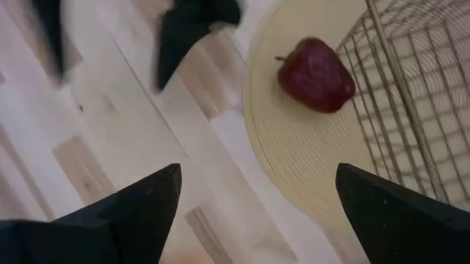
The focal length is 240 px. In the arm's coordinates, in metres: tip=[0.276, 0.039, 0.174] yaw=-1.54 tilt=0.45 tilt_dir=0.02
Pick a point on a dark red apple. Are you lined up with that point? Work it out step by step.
Dark red apple: pixel (316, 73)
Going straight down, the gripper lands at: (245, 161)
Offset right in the picture: about 0.072 m
Offset up in the picture: about 0.093 m
Picture right, in the arm's axes = (cos(yaw), sin(yaw)) = (cos(-1.54), sin(-1.54)) = (0.031, -1.000)
Picture up, in the arm's axes = (-sin(yaw), cos(yaw)) = (1.000, 0.031)
Move = offset right * picture right + offset up * picture up = 0.072 * (0.031, -1.000) + 0.093 * (1.000, 0.031) = (0.095, -0.069) m
New position = tip + move = (0.276, 0.039) + (0.095, -0.069) = (0.371, -0.030) m
Distance to move = sqrt(0.095^2 + (-0.069)^2) = 0.117 m
Lined up (within 0.02 m)? 0.117 >= 0.02, so no
